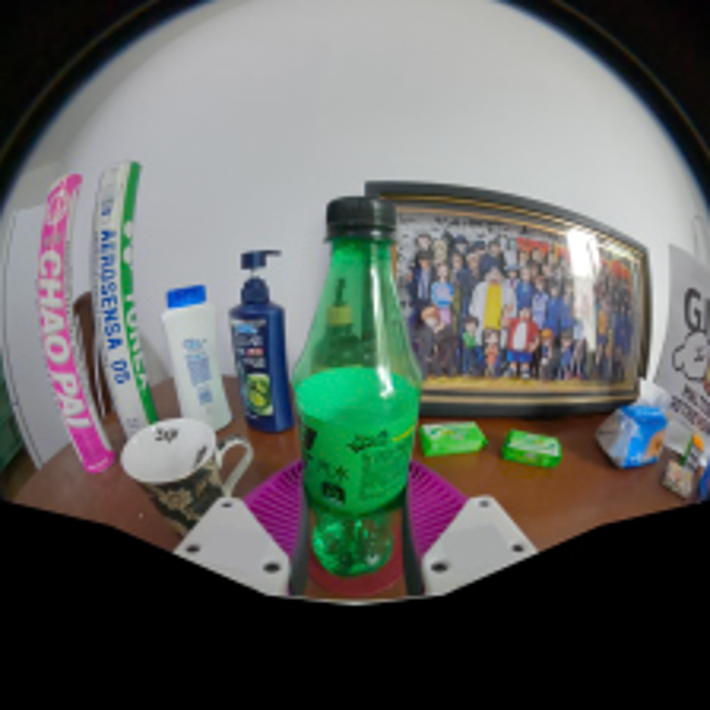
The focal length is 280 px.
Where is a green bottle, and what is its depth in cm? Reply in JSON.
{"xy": [356, 381], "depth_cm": 9.8}
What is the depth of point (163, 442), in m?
0.206
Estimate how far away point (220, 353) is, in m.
0.549
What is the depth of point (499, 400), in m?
0.383
